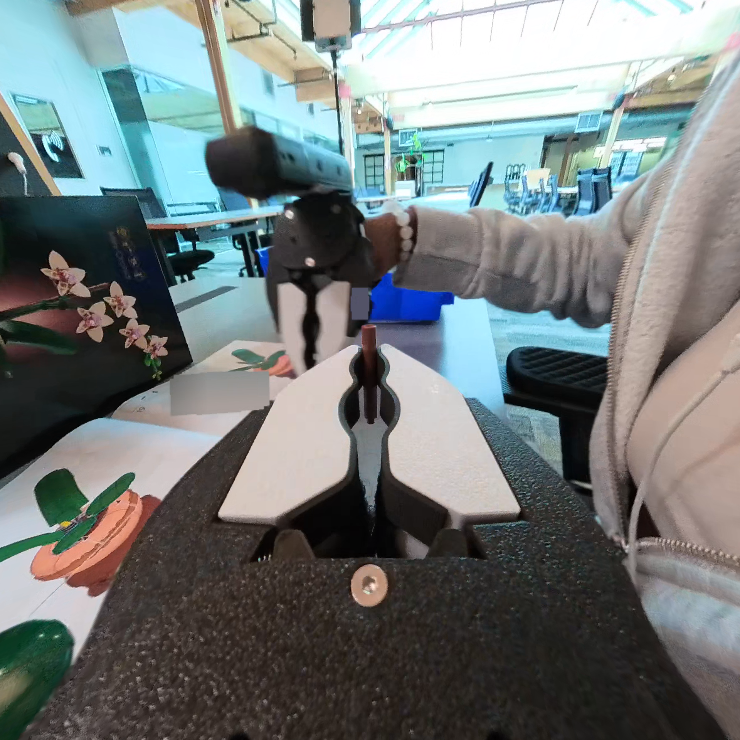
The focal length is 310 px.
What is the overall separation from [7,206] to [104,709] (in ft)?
1.110

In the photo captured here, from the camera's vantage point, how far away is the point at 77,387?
0.282m

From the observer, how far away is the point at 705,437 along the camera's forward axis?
0.153 metres

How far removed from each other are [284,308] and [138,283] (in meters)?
0.188

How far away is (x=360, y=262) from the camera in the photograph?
232 mm

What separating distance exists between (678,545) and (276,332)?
1.558 feet

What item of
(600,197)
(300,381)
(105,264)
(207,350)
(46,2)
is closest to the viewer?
(300,381)

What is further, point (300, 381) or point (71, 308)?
point (71, 308)

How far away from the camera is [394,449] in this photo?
0.078 m

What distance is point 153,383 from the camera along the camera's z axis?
13.93 inches

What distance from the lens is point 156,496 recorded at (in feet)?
0.717

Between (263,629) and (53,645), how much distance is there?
191 mm

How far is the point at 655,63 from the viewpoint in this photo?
16.205ft

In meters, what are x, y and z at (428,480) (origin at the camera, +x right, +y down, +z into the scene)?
(0.013, 0.025, 0.071)

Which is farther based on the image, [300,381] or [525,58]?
[525,58]

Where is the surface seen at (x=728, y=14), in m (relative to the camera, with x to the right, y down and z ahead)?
(4.632, -4.602, 4.014)

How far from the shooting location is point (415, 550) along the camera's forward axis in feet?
0.592

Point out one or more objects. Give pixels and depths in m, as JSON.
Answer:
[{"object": "thin reddish-brown plastic Lego rod", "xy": [369, 374], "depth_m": 0.126}, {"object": "open white instruction booklet", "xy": [132, 452], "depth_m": 0.257}, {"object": "grey table", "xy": [464, 352], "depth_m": 0.404}, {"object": "blue plastic bin", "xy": [404, 300], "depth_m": 0.470}]
